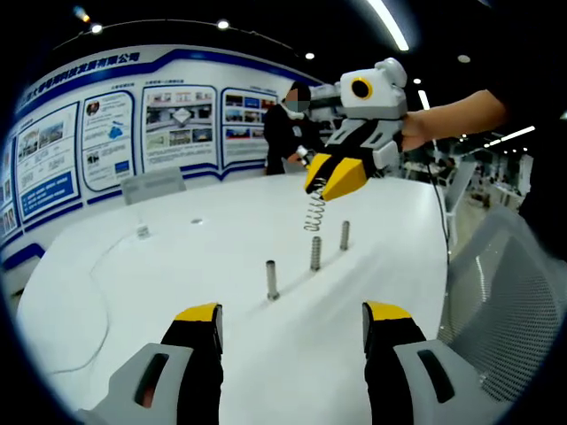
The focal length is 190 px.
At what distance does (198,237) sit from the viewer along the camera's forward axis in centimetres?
41.2

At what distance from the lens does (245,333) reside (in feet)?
0.60

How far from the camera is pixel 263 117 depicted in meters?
2.46

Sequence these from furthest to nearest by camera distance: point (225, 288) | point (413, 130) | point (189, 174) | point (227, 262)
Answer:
1. point (189, 174)
2. point (227, 262)
3. point (225, 288)
4. point (413, 130)

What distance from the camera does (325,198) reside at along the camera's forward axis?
165mm

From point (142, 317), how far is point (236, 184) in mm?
981

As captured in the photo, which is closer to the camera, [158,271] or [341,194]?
[341,194]

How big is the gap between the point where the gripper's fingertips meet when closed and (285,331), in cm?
10.2

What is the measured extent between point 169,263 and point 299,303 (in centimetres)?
25.8

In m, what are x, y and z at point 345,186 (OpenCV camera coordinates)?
(0.051, -0.028, 0.164)

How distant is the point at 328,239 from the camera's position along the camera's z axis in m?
0.41

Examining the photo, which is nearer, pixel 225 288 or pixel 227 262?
pixel 225 288

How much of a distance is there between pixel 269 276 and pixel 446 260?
0.36 metres

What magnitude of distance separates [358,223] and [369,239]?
0.320 feet

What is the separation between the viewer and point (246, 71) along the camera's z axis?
2.02 metres

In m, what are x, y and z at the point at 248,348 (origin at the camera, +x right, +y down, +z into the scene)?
(-0.043, 0.141, 0.162)

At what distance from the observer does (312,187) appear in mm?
178

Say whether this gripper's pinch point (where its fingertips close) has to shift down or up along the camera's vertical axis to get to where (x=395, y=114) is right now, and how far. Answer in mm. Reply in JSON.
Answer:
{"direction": "up", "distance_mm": 175}

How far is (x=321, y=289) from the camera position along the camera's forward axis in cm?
25.4

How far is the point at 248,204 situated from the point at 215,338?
2.001ft

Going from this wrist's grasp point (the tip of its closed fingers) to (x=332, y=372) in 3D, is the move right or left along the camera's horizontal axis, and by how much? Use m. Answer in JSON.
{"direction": "right", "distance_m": 0.039}

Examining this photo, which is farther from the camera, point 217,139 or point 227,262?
point 217,139

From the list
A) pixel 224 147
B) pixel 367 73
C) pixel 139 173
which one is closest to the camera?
pixel 367 73

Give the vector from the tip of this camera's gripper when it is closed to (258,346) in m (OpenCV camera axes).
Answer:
(-0.036, 0.081, 0.050)

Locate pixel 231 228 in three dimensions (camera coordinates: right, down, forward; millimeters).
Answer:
(-146, 30, 463)

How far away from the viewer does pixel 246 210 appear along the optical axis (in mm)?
606

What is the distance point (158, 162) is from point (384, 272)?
2.23 metres
